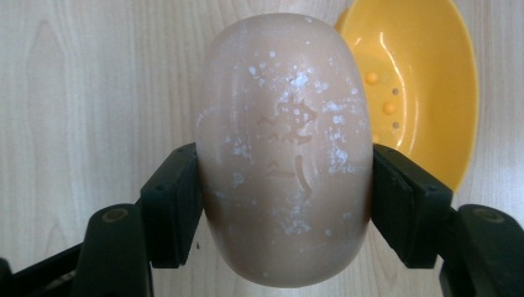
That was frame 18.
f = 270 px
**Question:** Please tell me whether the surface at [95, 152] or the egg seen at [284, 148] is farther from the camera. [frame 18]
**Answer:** the surface at [95, 152]

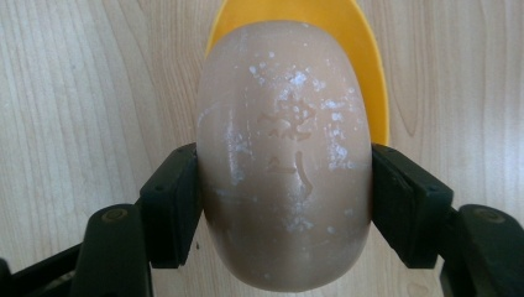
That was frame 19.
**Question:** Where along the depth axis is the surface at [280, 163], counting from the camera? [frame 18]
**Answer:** ~7.3 centimeters

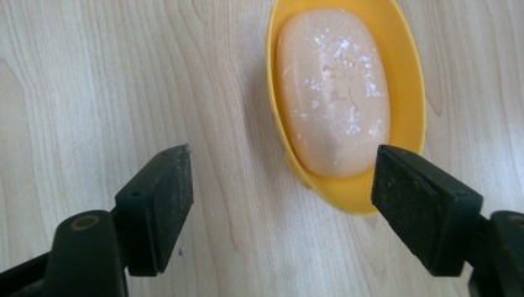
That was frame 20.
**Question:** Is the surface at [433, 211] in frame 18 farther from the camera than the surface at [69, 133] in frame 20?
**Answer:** nope

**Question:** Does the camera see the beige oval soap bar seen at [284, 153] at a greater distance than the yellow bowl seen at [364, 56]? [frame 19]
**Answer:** nope

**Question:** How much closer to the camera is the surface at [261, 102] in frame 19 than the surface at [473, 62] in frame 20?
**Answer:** 12.3 centimeters

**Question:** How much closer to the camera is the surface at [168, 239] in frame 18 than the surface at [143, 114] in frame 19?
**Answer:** 9.1 centimeters

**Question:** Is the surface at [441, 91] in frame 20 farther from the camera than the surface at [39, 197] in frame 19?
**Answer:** yep

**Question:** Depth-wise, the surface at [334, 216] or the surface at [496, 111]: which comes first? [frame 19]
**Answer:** the surface at [334, 216]

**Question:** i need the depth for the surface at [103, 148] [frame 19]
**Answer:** ~15.9 centimeters

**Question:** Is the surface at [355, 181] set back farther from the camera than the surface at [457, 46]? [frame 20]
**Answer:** nope

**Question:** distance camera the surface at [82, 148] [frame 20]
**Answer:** ~17.6 centimeters

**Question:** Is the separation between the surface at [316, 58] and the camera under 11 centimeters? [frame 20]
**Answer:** nope

